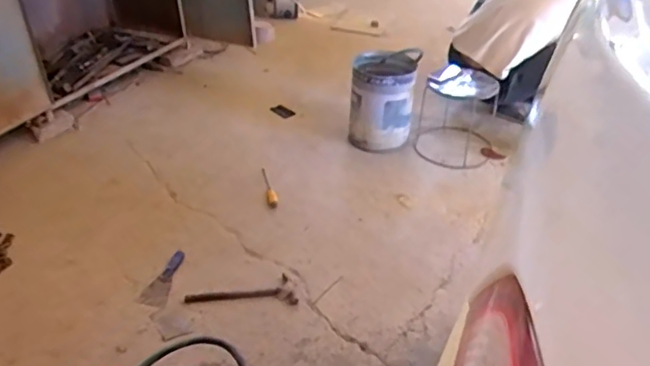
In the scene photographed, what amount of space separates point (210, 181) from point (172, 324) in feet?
2.369

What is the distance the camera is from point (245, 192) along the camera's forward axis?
2162mm

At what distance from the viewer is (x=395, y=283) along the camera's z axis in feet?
5.715

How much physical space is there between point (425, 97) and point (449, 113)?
0.131 metres

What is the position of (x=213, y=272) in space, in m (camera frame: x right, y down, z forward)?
(-0.356, 0.285, 1.802)

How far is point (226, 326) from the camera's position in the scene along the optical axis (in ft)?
5.286

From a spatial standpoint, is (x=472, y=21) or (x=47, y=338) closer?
(x=47, y=338)

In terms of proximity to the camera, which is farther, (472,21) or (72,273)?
(472,21)

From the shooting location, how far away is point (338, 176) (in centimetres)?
221.4

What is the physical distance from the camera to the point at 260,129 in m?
2.559

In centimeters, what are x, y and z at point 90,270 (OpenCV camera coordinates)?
(-72.4, 27.1, 174.3)

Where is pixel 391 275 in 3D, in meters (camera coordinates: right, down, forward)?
(0.209, 0.291, 1.785)

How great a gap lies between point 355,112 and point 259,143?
1.422 ft

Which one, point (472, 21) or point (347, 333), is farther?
point (472, 21)

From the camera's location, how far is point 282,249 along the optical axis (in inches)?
75.10

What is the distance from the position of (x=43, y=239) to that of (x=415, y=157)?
4.795 feet

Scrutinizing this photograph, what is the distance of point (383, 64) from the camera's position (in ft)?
7.496

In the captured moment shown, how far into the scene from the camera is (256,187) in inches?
85.96

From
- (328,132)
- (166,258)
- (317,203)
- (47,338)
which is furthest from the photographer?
(328,132)

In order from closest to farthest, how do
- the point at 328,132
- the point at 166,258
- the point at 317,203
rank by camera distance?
the point at 166,258
the point at 317,203
the point at 328,132

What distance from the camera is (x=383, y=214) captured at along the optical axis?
204.9 centimetres

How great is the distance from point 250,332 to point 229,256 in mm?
345

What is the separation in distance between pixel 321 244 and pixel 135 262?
60.3cm
